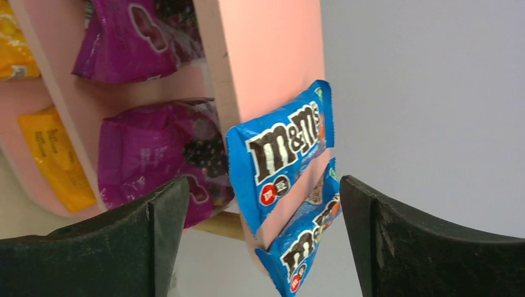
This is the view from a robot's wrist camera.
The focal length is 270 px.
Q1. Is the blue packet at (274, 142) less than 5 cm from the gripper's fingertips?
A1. Yes.

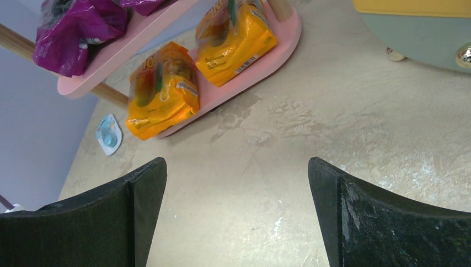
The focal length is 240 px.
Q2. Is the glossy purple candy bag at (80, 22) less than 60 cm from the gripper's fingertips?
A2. Yes.

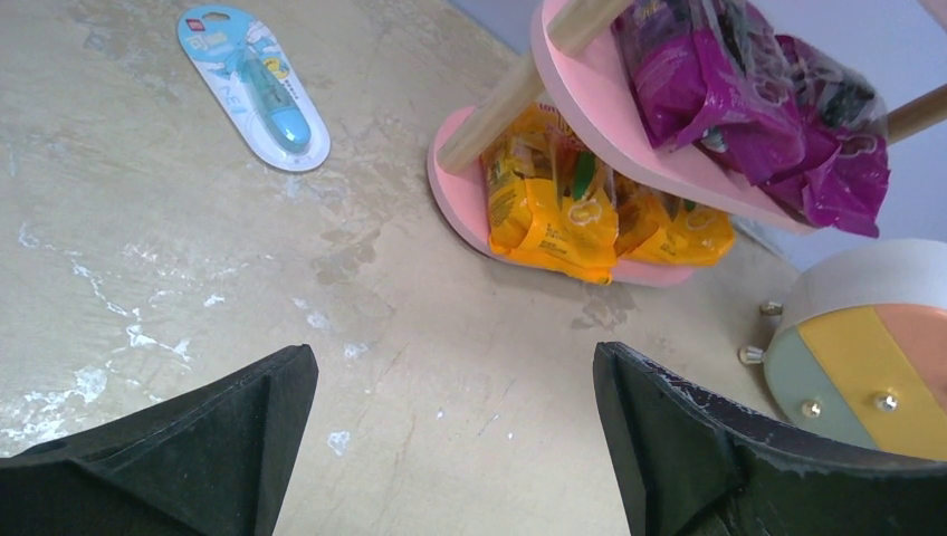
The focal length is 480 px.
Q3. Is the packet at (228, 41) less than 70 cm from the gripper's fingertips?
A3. Yes.

